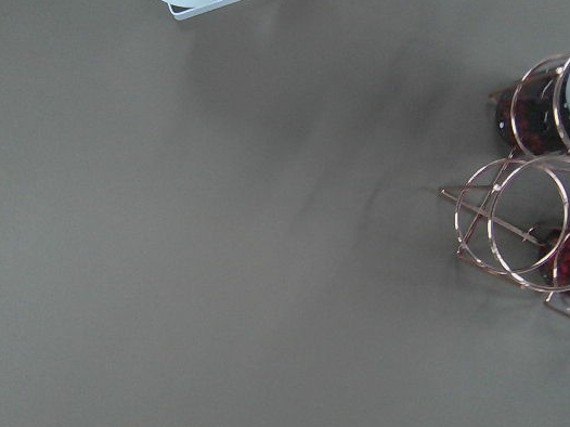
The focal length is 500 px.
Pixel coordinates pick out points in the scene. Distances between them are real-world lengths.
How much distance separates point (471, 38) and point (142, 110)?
0.25m

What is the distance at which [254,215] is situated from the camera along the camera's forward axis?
1.271 ft

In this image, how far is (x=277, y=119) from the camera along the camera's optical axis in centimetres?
38.1

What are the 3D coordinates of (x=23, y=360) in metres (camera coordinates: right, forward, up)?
(-0.206, 0.398, -0.116)

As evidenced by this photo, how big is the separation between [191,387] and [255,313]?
0.08 meters

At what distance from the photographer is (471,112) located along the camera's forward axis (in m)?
0.38

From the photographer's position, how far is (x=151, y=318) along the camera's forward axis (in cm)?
39.5

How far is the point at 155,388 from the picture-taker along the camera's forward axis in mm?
400

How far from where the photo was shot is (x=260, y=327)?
396 mm

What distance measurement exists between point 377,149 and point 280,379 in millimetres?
195

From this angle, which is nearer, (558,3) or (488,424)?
(558,3)

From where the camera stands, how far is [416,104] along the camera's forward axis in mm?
380

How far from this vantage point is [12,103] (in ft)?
1.24

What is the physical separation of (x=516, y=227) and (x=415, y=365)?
13.3 centimetres

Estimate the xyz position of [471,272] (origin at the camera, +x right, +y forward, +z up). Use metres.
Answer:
(0.144, 0.393, -0.046)

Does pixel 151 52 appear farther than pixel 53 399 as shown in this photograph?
No

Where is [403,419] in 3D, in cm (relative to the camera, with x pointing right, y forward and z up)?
(9.4, 40.4, -16.3)

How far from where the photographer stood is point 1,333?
15.58 inches

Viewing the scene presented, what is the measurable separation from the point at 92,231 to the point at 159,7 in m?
0.18

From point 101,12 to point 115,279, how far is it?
203 millimetres
